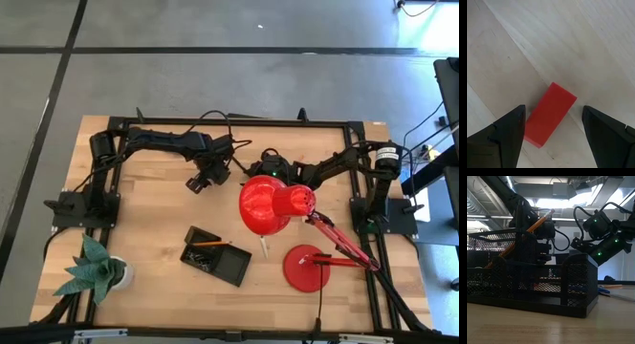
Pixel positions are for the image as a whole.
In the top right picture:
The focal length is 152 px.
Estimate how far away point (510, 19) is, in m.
0.102
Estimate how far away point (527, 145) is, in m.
0.116
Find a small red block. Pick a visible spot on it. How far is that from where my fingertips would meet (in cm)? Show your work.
Where the fingertips would meet: at (555, 111), depth ≈ 11.0 cm
Small red block: at (549, 114), depth ≈ 10.4 cm
Ahead = object depth − fingertip depth = 10.4 − 11.0 = -0.6 cm
Right of the fingertips ≈ -0.4 cm
Down from the fingertips ≈ 0.1 cm
Total distance = √(ahead² + right² + down²) = √((-0.6)² + (-0.4)² + 0.1²) = 0.7 cm
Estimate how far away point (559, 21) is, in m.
0.099
